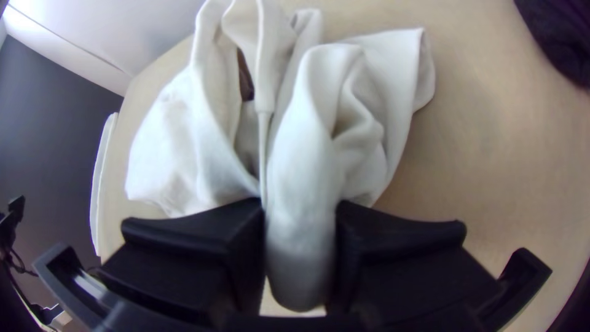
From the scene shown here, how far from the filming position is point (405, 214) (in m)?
0.104

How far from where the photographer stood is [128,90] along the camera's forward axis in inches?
21.33

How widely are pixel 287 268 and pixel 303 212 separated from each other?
0.89 inches

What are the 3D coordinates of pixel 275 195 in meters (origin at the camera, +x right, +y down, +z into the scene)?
(-0.007, 0.019, 0.072)

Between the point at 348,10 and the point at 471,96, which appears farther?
the point at 348,10

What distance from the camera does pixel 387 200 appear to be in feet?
0.368

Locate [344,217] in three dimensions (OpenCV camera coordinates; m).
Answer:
(0.016, 0.024, 0.063)

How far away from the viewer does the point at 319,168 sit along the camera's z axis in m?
0.071

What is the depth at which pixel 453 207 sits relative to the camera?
90 millimetres

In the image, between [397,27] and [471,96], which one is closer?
[471,96]

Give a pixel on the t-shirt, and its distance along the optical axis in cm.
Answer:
[301,154], 7.2 cm

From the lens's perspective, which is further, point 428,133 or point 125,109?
point 125,109

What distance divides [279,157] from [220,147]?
0.031m

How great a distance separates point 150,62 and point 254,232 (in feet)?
3.081

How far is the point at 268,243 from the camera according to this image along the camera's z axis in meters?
0.070

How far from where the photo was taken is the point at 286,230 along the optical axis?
2.65 inches

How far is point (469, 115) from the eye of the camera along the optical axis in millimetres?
98

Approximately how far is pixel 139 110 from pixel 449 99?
0.531 metres
